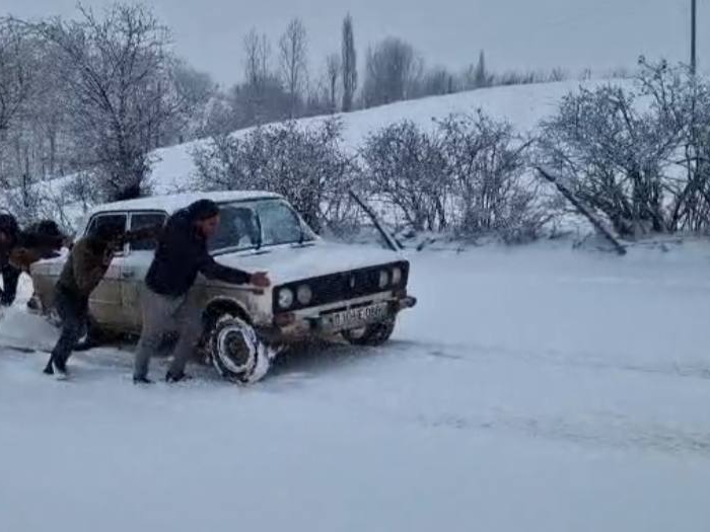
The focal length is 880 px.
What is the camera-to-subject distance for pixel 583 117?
478 inches

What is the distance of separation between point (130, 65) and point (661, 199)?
34.5 feet

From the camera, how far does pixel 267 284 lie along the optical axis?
6736 millimetres

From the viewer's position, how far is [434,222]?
14356 mm

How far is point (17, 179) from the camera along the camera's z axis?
825 inches

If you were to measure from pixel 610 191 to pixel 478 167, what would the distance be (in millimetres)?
2385

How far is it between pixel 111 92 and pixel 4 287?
800cm

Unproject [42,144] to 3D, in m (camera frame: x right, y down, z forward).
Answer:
(-8.23, -3.20, 22.68)

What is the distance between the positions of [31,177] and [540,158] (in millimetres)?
12898

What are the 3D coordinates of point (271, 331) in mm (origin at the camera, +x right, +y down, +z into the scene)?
(-663, 521, 6905)

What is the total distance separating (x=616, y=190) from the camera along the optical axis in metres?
11.8

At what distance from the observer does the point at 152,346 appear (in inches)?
275

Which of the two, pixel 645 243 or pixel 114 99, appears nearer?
pixel 645 243

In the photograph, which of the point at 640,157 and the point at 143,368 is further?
the point at 640,157

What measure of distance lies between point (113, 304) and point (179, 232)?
169cm

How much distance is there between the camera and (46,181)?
64.0 ft

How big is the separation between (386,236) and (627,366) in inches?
275

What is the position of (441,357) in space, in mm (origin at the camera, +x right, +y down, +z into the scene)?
(748, 791, 7641)

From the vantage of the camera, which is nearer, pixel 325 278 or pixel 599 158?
pixel 325 278

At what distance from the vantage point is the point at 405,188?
1428cm

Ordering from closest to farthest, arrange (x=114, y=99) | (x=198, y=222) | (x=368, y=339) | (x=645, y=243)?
(x=198, y=222)
(x=368, y=339)
(x=645, y=243)
(x=114, y=99)

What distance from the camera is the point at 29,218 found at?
58.3 ft

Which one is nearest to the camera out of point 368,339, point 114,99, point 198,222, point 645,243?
point 198,222
